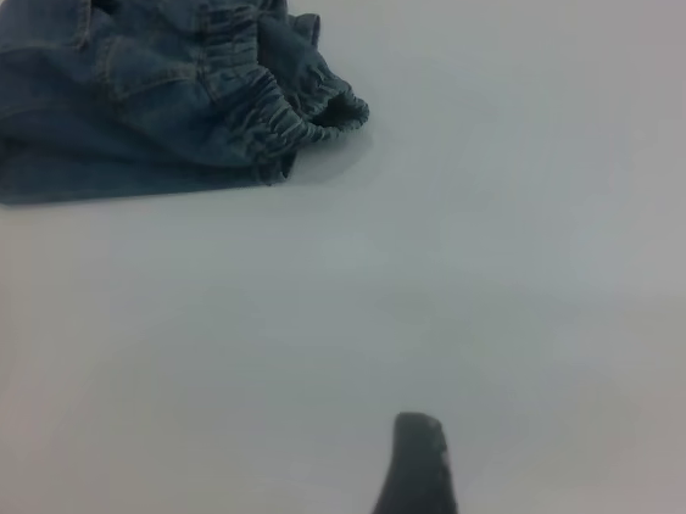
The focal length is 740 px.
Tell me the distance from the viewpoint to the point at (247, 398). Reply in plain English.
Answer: Relative to the camera, the point at (247, 398) sits at a depth of 435 mm.
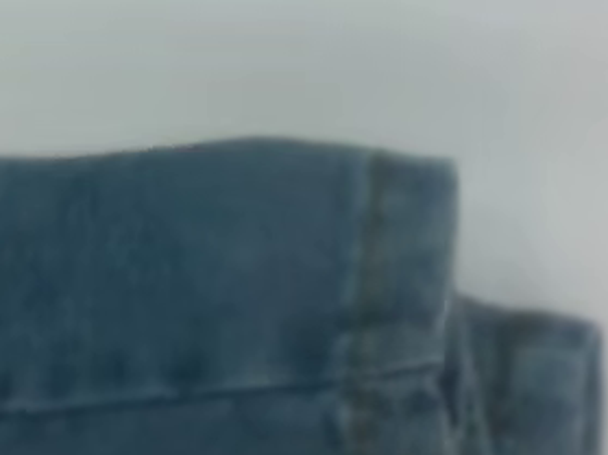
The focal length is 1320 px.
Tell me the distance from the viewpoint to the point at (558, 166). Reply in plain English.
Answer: Relative to the camera, the point at (558, 166) sits at a depth of 321 mm.
